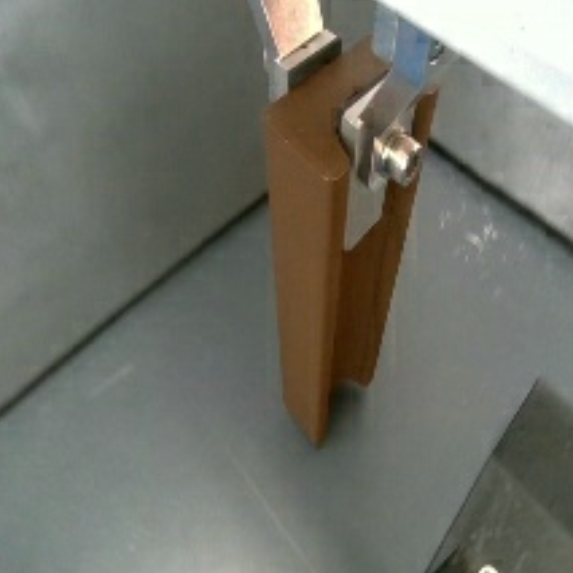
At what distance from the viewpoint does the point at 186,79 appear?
29.2 cm

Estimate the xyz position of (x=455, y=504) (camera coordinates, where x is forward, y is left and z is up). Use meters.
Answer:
(0.221, -0.091, -0.087)

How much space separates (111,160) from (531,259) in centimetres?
29.4

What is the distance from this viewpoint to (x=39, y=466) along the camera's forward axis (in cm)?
23.6

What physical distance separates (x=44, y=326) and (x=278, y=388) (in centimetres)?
14.3

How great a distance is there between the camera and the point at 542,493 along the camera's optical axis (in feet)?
0.697

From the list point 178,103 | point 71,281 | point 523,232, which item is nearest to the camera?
point 71,281

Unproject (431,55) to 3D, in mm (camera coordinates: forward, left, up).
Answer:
(97, -34, 41)

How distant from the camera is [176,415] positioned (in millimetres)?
249

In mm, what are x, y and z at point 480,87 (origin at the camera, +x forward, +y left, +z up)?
(330, -156, 120)

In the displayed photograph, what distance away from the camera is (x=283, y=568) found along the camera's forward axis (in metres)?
0.210

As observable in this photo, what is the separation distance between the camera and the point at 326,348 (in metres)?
0.172

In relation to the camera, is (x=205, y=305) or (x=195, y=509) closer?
(x=195, y=509)

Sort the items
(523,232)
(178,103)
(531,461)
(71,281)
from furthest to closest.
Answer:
(523,232), (178,103), (71,281), (531,461)

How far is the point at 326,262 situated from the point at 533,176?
0.818 feet

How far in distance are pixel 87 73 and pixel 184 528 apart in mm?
209

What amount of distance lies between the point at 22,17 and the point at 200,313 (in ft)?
0.541

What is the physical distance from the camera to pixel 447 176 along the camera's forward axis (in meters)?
0.342

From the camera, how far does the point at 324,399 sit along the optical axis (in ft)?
0.666

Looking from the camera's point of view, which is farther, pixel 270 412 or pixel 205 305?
pixel 205 305

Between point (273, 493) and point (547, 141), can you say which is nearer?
point (273, 493)

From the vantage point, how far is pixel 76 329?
264mm

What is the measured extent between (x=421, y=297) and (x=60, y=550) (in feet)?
0.779
